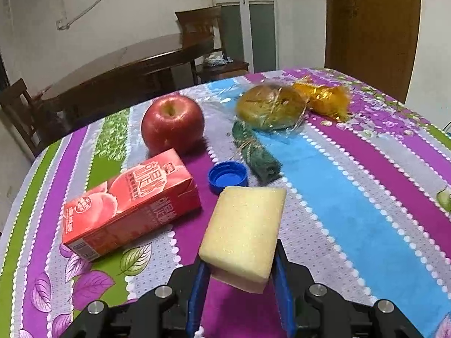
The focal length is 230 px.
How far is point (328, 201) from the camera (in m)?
0.20
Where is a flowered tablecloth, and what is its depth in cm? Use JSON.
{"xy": [370, 208], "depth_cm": 19.2}
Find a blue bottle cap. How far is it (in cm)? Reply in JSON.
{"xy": [227, 177], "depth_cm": 23.5}
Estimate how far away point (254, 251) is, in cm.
9.4
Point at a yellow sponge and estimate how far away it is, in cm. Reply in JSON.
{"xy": [245, 230], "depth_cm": 10.0}
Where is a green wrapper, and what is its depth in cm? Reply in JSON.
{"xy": [256, 154], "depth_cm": 22.5}
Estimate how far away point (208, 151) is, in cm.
27.4
